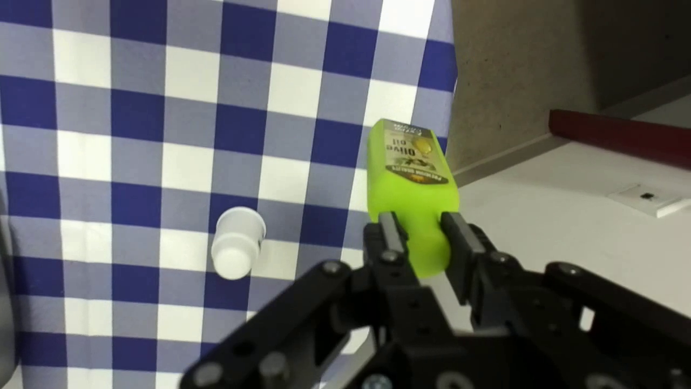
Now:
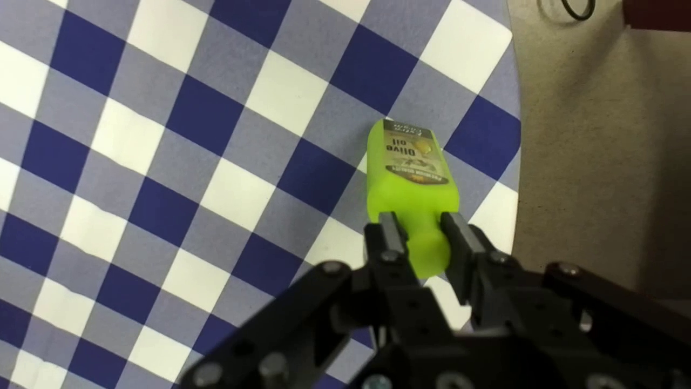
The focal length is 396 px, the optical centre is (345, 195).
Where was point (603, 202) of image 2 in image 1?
[542, 33]
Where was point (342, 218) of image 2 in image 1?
out of view
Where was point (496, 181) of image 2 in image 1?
out of view
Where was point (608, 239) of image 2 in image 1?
[559, 65]
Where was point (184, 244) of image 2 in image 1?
[171, 43]
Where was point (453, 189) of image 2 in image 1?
moved
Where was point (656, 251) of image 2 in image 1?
[604, 59]
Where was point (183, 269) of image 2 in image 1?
[180, 70]
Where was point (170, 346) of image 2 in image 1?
[197, 156]
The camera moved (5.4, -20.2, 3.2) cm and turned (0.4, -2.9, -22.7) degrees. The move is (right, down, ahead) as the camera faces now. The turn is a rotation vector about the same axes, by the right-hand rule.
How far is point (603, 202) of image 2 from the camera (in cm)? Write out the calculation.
In image 1: (542, 33)
Lens distortion: small
Corrected for the turn = (542, 33) rotated by (-0.4, 2.9, 22.7) degrees = (615, 126)
Parallax in y = 126 − 202 = -76 px
Pixels from centre = 126 − 195 = -69 px
Depth = (focal length × move down − pixels from centre × move ahead) / parallax = (396 × (-20.2) − (-69) × 3.2) / (-76) = (-7999.2 − (-220.8)) / (-76) = -7778.4 / (-76) = 102.3 cm
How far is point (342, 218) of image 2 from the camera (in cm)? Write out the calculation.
In image 1: out of view, so can't triangulate
Depth ≈ 28.3 cm
